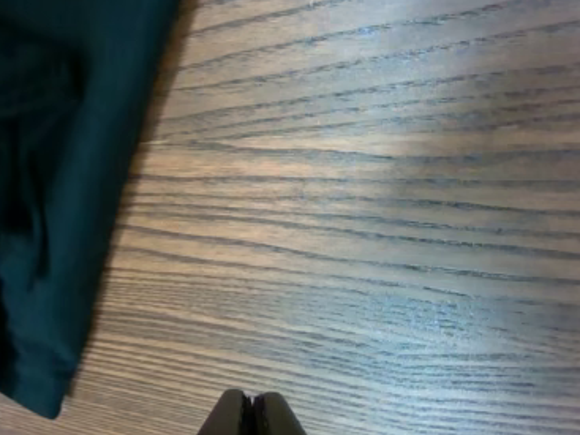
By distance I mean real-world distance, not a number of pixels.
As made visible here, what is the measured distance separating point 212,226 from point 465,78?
0.318ft

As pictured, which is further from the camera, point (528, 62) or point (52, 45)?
point (52, 45)

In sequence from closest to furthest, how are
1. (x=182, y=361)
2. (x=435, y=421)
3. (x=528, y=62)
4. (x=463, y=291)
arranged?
1. (x=528, y=62)
2. (x=463, y=291)
3. (x=435, y=421)
4. (x=182, y=361)

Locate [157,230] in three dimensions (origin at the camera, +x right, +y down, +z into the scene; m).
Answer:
(-0.052, 0.005, 0.196)

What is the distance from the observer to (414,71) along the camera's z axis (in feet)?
0.48

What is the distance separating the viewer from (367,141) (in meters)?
0.16

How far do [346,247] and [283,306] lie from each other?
3.5 cm

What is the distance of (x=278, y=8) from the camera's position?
153mm

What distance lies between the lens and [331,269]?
0.18 metres

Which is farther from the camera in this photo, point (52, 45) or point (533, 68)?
point (52, 45)

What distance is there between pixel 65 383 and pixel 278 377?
0.12 metres

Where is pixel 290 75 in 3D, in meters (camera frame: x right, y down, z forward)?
(0.000, -0.044, 0.159)

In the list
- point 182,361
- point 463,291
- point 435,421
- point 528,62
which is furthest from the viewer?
point 182,361

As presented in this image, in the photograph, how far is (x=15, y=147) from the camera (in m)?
0.20

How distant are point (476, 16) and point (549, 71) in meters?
0.02

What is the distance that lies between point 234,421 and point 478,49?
115 mm

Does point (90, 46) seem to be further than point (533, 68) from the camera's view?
Yes

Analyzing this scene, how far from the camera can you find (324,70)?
0.15m

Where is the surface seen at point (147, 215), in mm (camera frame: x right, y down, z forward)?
(-55, -1, 195)

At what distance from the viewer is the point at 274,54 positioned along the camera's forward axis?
6.23 inches

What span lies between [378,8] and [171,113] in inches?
2.97

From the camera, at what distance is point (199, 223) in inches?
7.44

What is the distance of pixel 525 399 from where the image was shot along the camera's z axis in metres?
0.17
